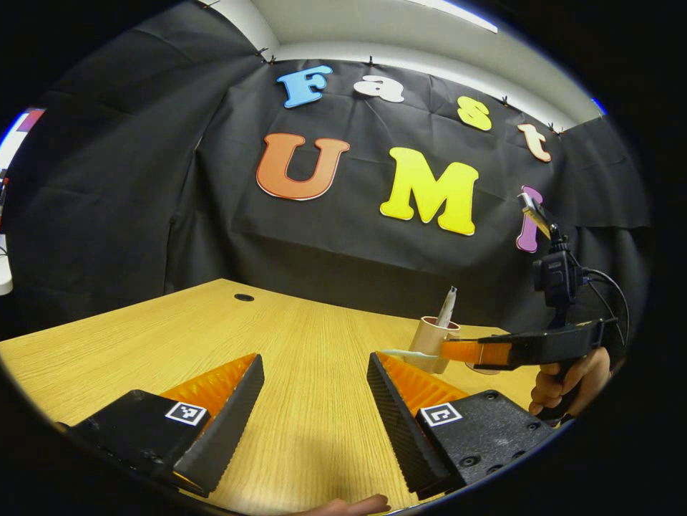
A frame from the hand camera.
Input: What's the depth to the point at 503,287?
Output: That's 71.9 centimetres.
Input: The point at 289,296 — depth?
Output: The camera is 69.0 centimetres from the point at 289,296.
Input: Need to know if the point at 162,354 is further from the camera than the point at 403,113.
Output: Nope.
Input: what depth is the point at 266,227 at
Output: Around 68.4 centimetres.
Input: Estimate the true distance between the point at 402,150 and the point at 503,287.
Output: roughly 68.8 centimetres
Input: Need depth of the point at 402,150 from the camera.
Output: Looks like 72.8 centimetres.
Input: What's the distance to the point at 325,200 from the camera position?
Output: That's 71.3 centimetres.
